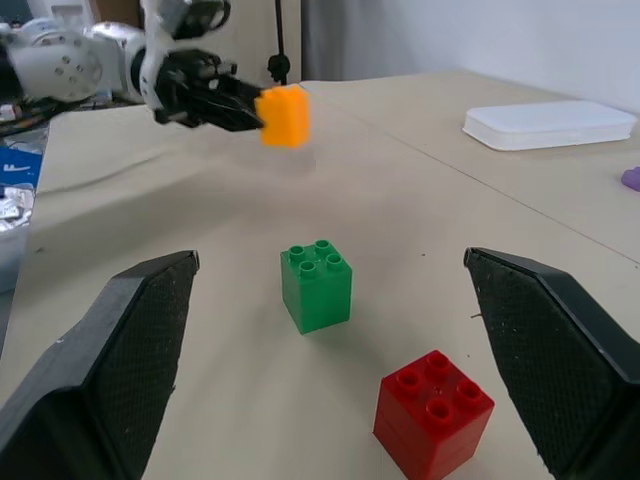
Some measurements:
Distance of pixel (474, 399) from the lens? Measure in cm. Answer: 14.3 cm.
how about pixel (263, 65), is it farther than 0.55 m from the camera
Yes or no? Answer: Yes.
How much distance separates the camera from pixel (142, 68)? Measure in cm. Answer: 31.3 cm.
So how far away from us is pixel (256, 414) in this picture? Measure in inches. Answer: 7.1 in.
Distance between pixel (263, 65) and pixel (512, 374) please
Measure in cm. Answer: 110.7 cm.
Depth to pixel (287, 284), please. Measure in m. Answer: 0.227 m.
